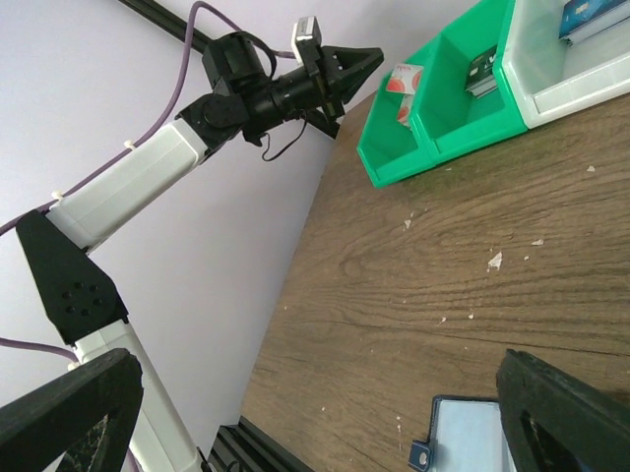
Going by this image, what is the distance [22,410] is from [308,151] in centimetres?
92.3

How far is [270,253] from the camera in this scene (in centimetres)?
85.8

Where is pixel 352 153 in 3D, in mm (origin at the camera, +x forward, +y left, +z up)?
(787, -82, 168)

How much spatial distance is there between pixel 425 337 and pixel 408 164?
226 millimetres

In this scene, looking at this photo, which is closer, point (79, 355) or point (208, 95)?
point (79, 355)

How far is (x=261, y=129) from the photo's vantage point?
0.52 meters

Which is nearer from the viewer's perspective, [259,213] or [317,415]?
[317,415]

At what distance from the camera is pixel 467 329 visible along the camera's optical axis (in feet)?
1.19

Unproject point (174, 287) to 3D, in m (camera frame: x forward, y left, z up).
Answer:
(0.749, 0.271, -0.101)

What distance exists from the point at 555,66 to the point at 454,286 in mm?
247

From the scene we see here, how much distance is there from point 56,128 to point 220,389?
0.58 m

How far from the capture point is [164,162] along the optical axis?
441 mm

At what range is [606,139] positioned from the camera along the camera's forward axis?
1.071 feet

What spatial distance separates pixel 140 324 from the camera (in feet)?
2.33

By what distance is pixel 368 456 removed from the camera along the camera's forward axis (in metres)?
0.40

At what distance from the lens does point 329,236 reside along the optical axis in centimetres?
70.9

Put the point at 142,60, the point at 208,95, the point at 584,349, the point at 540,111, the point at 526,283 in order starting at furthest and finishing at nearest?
the point at 142,60 > the point at 208,95 > the point at 540,111 > the point at 526,283 > the point at 584,349

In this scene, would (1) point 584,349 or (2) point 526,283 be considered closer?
(1) point 584,349

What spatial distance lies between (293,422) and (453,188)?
1.264 ft

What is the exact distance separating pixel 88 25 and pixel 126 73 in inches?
4.33

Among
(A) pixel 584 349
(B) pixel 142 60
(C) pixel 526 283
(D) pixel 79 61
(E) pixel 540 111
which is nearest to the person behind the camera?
(A) pixel 584 349

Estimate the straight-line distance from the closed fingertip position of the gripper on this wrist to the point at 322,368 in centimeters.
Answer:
47.0

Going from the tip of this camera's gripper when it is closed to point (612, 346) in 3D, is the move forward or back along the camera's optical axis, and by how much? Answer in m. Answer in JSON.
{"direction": "forward", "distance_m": 0.162}

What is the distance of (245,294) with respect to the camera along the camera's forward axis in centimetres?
81.7

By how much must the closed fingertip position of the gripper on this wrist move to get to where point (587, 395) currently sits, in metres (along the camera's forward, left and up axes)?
(-0.025, -0.049, 0.005)

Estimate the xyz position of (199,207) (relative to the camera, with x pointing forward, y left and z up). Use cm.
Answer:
(79.9, 23.7, 5.8)

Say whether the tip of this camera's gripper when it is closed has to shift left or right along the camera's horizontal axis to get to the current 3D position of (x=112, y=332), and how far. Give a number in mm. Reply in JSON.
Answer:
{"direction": "left", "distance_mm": 207}
